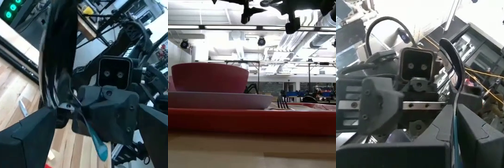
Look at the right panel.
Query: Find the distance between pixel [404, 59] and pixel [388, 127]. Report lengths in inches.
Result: 4.2 in
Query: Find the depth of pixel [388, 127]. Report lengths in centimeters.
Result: 15.0 cm
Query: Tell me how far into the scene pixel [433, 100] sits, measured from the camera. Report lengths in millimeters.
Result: 216 mm
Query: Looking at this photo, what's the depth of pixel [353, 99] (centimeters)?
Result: 18.6 cm
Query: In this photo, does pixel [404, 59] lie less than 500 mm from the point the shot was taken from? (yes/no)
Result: Yes
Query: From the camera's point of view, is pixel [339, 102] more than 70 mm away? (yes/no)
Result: Yes
